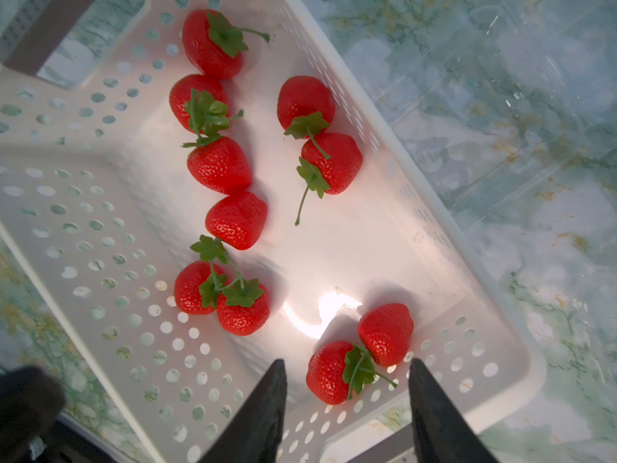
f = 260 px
Along the tool's pointing axis, how far past the tip is the red strawberry at (237, 216)? Answer: 4.4 in
Does the ray from the fingers go within 0.7 in of the white basket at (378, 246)? Answer: no
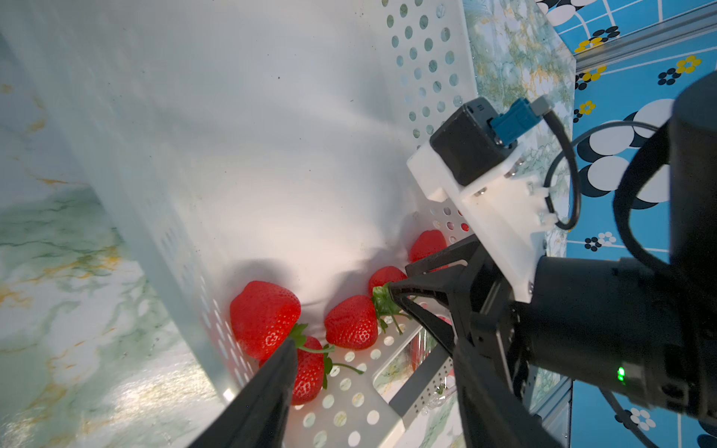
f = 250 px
Along the tool's pointing axis, how far past the tip is the red strawberry at (349, 322)? Answer: 2.9 in
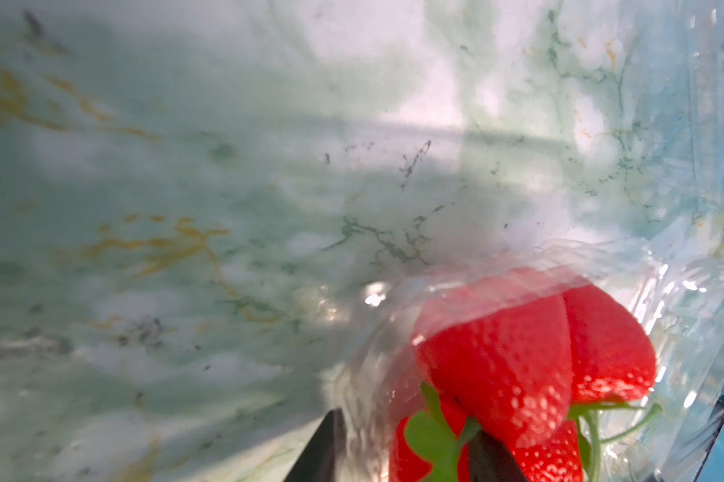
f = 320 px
Along the tool's pointing axis, how far past the tip is the strawberry at (610, 343)? Answer: 0.5 in
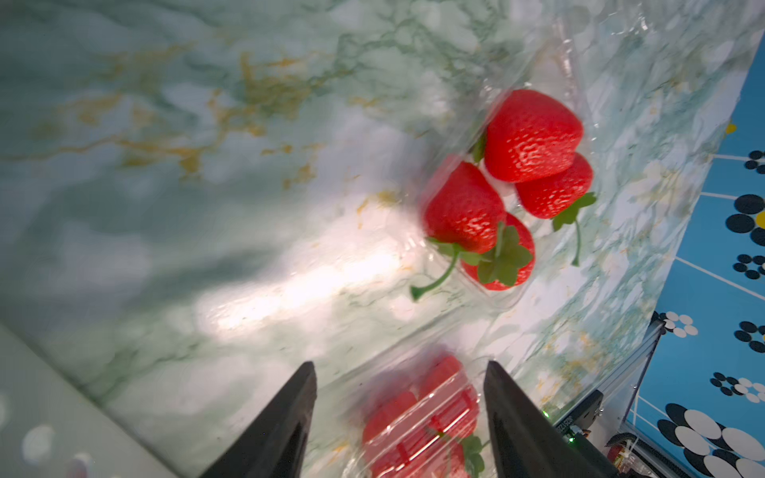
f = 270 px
Along the tool's pointing axis, how far past the tip is the red strawberry at (535, 132)? Answer: 2.5 in
